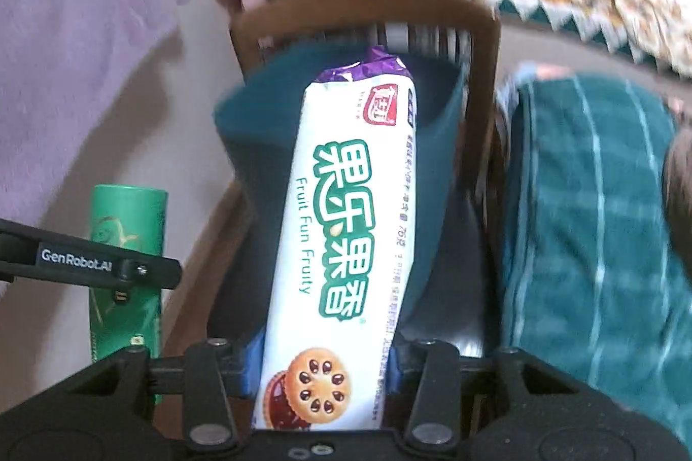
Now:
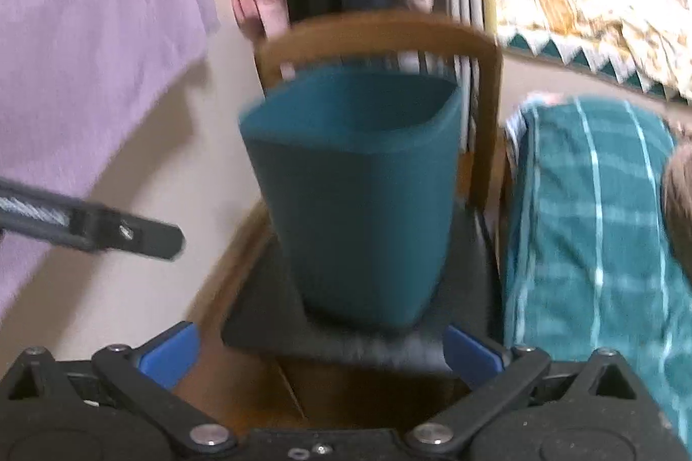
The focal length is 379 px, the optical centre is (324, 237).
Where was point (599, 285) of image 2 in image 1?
[600, 282]
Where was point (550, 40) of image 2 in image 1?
[539, 6]
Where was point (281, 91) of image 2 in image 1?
[259, 75]
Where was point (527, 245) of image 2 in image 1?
[525, 235]
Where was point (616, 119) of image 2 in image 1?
[617, 100]
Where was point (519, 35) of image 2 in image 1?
[507, 0]
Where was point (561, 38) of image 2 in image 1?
[551, 4]
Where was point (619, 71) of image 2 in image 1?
[610, 40]
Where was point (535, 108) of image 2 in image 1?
[531, 83]
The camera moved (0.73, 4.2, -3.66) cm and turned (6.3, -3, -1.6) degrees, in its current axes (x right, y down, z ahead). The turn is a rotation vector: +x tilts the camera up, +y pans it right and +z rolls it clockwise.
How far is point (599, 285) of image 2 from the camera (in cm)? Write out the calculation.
Same point in image 1: (600, 282)
Lens distortion: too large to triangulate
Depth ≈ 37.2 cm
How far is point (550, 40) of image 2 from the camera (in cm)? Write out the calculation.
Same point in image 1: (539, 6)
Lens distortion: too large to triangulate
Depth ≈ 117.9 cm
